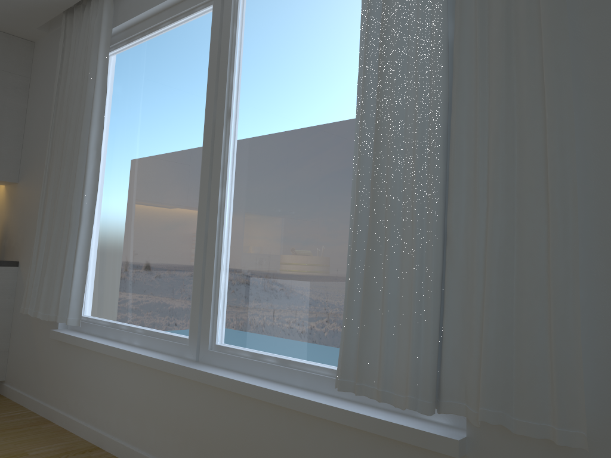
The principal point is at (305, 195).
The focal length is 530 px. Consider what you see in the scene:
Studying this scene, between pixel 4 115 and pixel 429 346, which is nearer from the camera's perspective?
pixel 429 346

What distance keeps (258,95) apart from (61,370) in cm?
215

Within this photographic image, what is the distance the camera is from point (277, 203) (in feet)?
7.60

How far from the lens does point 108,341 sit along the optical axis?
2.96 metres

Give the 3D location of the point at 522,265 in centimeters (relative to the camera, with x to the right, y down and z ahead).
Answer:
(59, 19, 142)

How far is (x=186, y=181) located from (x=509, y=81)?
5.83 feet

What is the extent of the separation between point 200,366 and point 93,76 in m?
2.00

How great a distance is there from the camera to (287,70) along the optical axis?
7.81 feet

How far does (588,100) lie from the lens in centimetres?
144

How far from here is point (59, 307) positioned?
122 inches

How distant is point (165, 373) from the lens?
8.34 ft

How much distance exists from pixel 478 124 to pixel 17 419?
3246mm

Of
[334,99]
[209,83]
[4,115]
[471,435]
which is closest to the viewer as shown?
[471,435]

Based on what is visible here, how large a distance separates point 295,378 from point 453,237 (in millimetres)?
928

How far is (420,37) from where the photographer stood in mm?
1703

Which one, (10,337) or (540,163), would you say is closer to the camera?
(540,163)

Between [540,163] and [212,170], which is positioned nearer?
[540,163]

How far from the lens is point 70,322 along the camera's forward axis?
3.04 metres

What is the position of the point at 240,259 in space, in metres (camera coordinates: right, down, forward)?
(-0.30, 0.29, 2.43)

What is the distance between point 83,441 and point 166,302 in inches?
37.5

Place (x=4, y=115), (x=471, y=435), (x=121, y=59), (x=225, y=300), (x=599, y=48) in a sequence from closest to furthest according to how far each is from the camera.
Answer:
(x=599, y=48) → (x=471, y=435) → (x=225, y=300) → (x=121, y=59) → (x=4, y=115)

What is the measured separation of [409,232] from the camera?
1628 mm

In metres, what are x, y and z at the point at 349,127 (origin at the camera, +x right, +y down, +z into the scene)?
(0.18, -0.27, 2.10)
